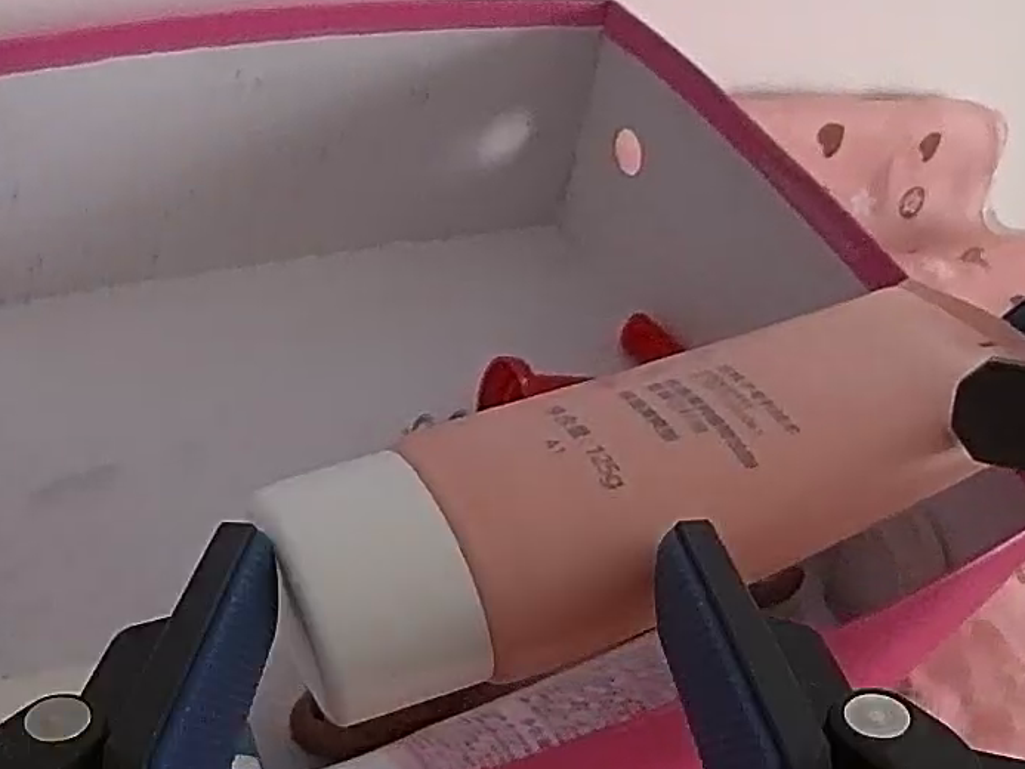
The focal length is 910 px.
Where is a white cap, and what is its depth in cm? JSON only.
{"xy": [379, 586], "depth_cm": 11.4}
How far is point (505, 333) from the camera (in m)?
0.337
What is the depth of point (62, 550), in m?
0.240
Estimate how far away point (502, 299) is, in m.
0.351
